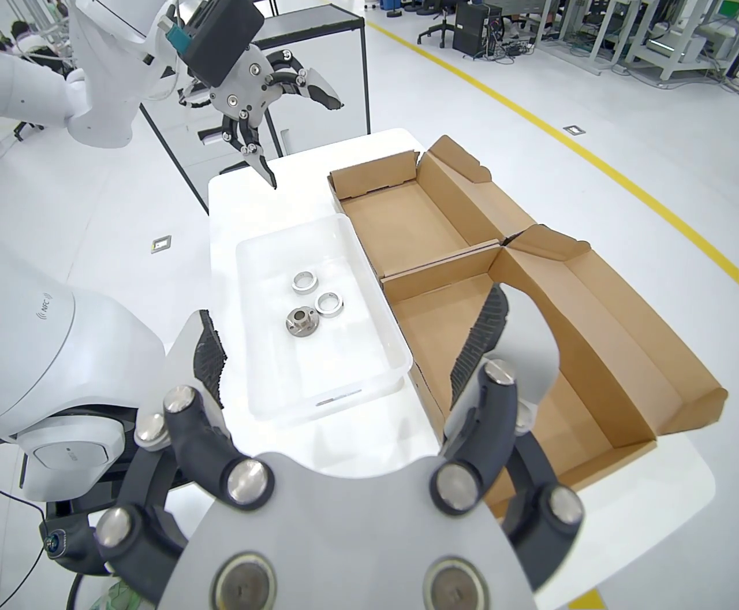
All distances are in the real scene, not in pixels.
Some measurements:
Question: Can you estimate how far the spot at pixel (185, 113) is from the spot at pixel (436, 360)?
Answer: Approximately 1.066 meters

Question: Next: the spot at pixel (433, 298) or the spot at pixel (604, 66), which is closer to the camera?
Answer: The spot at pixel (433, 298)

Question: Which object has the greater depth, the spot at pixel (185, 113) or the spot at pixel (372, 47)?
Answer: The spot at pixel (372, 47)

